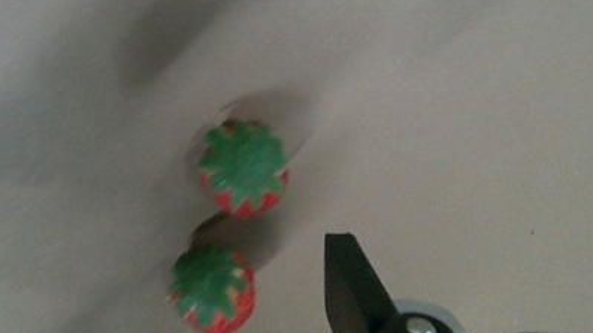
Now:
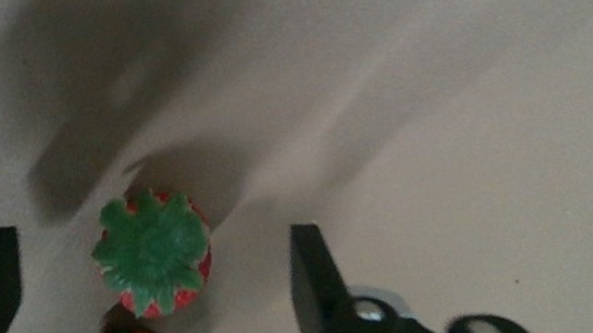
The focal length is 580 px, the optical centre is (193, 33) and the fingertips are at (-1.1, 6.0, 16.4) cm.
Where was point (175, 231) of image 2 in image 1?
[263, 148]
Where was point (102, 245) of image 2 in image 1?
[207, 156]
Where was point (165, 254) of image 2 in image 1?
[256, 165]
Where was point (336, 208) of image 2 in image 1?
[389, 150]
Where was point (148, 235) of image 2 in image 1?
[244, 149]
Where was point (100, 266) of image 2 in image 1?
[207, 171]
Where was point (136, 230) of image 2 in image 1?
[234, 145]
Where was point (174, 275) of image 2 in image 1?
[262, 180]
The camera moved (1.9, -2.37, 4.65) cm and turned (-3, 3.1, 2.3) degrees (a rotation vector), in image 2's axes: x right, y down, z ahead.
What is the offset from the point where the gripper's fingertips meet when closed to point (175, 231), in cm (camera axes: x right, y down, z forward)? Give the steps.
Match in image 1: (263, 148)
Lens distortion: small
Corrected for the turn = (263, 148) rotated by (3, -3.1, -2.3) degrees = (235, 114)
Shift in y = 114 - 231 = -117 px
Pixels from centre = 114 - 33 = 81 px
Depth = (focal length * move down - pixels from centre * move ahead) / shift = (580 * (-2.37) - 81 * 4.65) / (-117) = (-1374.6 - 376.65) / (-117) = -1751.25 / (-117) = 15.0 cm
Right of the camera = (x - centre x) * depth / focal length = (175 - 193) * 15.0 / 580 = -0.5 cm
Down from the camera = (y - centre y) * depth / focal length = (231 - 33) * 15.0 / 580 = 5.1 cm
From the fingertips = (right, down, depth) - fingertips = (-0.5, 5.1, 15.0) - (-1.1, 6.0, 16.4) = (0.6, -0.9, -1.4) cm
Is that point where the fingertips would close? yes
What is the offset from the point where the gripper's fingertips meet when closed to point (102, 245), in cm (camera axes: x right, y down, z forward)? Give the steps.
Match in image 1: (207, 156)
Lens distortion: small
Corrected for the turn = (207, 156) rotated by (3, -3.1, -2.3) degrees = (180, 125)
Shift in y = 125 - 245 = -120 px
Pixels from centre = 125 - 33 = 92 px
Depth = (focal length * move down - pixels from centre * move ahead) / shift = (580 * (-2.37) - 92 * 4.65) / (-120) = (-1374.6 - 427.8) / (-120) = -1802.4 / (-120) = 15.0 cm
Right of the camera = (x - centre x) * depth / focal length = (102 - 193) * 15.0 / 580 = -2.4 cm
Down from the camera = (y - centre y) * depth / focal length = (245 - 33) * 15.0 / 580 = 5.5 cm
From the fingertips = (right, down, depth) - fingertips = (-2.4, 5.5, 15.0) - (-1.1, 6.0, 16.4) = (-1.3, -0.5, -1.4) cm
Is that point where the fingertips would close? yes
